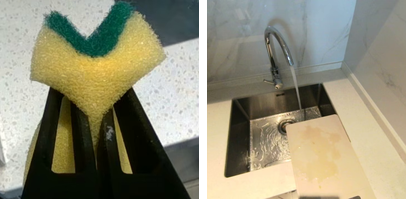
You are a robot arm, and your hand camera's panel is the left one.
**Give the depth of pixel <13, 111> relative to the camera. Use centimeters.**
The camera is 35.3 centimeters from pixel <13, 111>.

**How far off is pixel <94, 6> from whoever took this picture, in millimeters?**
About 405 millimeters.

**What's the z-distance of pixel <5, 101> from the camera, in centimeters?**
I'd say 35.7 centimeters.

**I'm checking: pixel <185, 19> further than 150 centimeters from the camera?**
No.

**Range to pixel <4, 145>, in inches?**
The depth is 13.4 inches.

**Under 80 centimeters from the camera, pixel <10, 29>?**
Yes.

